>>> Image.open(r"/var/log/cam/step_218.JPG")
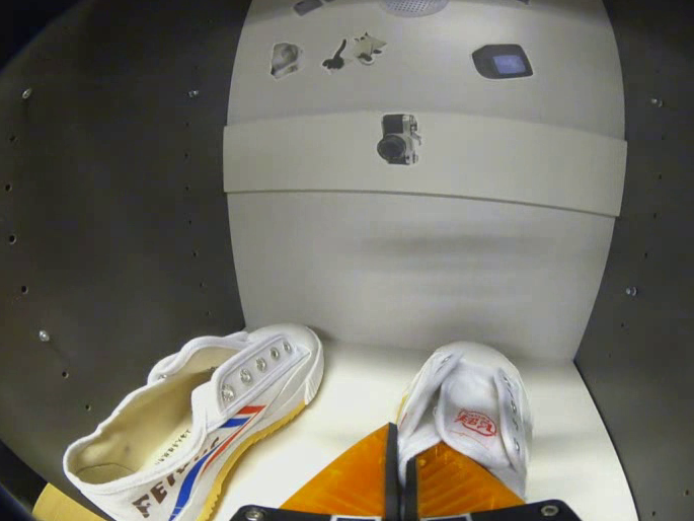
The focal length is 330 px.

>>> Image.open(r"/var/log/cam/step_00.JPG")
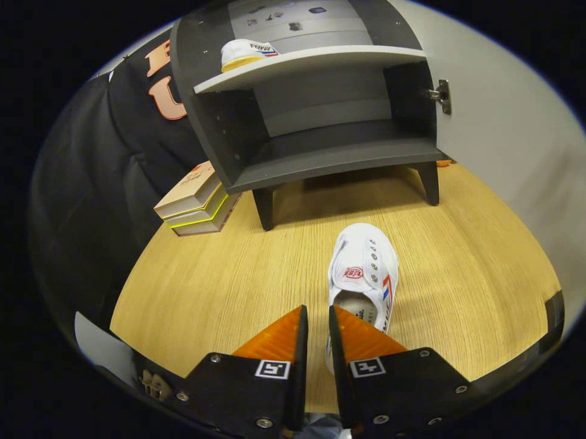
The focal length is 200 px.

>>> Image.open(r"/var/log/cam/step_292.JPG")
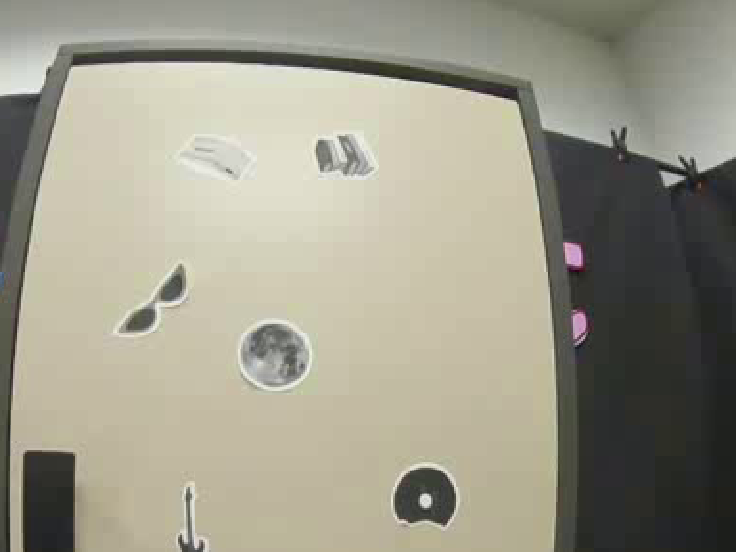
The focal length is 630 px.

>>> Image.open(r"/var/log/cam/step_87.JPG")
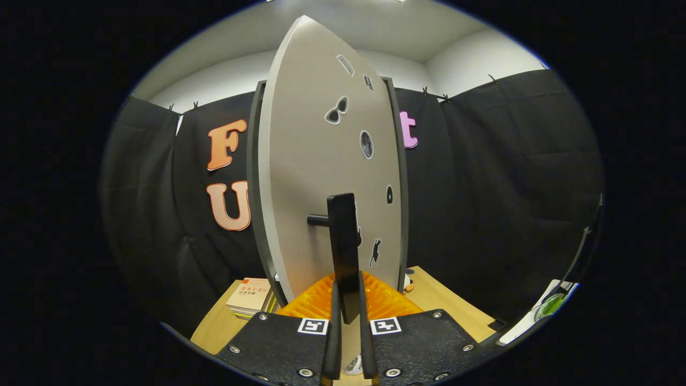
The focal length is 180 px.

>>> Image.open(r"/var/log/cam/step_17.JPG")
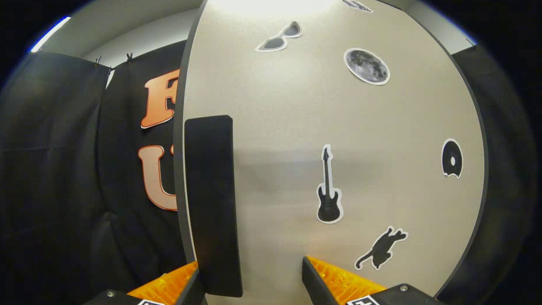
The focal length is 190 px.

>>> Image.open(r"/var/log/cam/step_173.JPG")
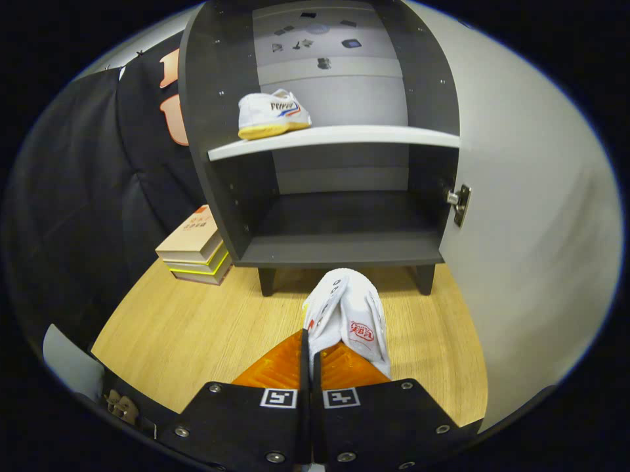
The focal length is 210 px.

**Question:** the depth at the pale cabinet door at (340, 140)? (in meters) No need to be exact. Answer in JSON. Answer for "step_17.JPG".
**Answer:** {"value_m": 0.13}

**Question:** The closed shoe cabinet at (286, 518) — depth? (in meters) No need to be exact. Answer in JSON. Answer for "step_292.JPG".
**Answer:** {"value_m": 0.32}

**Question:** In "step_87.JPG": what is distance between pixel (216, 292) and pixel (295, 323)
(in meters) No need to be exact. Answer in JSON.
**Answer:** {"value_m": 1.12}

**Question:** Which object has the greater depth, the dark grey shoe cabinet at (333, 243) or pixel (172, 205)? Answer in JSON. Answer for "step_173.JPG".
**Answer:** {"value": "pixel (172, 205)"}

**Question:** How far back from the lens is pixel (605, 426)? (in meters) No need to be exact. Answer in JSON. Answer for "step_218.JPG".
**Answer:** {"value_m": 0.16}

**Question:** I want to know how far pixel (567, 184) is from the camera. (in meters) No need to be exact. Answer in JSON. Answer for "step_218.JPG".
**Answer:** {"value_m": 0.20}

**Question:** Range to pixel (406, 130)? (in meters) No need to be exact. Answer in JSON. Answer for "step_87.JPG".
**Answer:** {"value_m": 0.86}

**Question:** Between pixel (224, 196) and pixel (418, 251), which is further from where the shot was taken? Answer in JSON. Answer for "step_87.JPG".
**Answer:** {"value": "pixel (418, 251)"}

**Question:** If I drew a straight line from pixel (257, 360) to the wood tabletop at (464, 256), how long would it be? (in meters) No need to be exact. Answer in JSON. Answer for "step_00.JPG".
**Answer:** {"value_m": 0.27}

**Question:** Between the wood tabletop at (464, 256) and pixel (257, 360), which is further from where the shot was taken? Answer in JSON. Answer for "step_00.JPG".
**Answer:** {"value": "wood tabletop at (464, 256)"}

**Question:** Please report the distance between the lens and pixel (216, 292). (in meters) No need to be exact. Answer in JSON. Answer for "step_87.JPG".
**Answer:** {"value_m": 0.67}

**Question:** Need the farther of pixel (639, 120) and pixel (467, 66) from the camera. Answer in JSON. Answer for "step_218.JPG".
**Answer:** {"value": "pixel (467, 66)"}

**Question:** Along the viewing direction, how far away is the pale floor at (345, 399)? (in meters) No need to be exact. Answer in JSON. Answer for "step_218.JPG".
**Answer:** {"value_m": 0.22}

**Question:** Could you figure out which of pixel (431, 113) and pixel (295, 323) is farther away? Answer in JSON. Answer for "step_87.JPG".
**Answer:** {"value": "pixel (431, 113)"}

